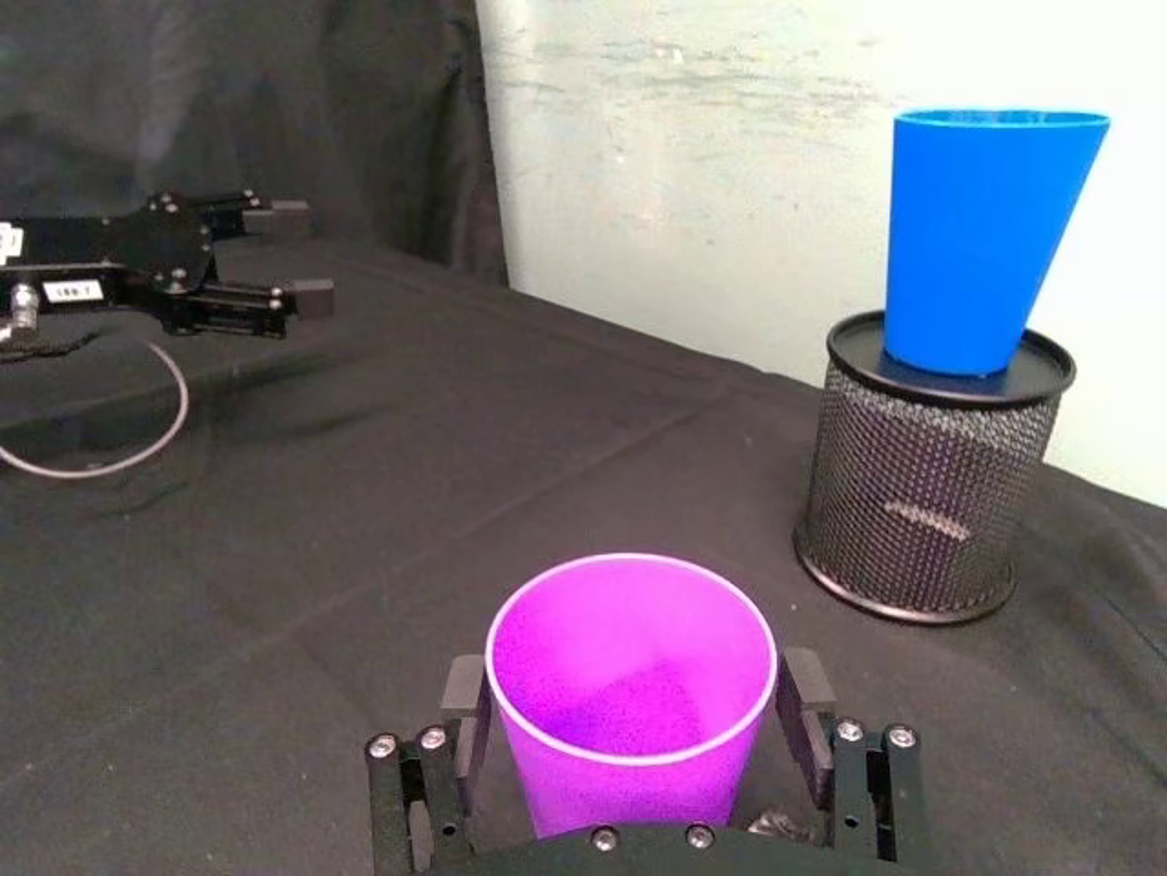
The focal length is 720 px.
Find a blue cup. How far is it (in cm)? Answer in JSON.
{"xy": [987, 181], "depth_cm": 21.5}
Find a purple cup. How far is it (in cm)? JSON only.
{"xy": [633, 665], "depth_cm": 17.0}
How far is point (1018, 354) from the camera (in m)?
0.266
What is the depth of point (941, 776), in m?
0.218
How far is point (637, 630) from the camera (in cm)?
16.8
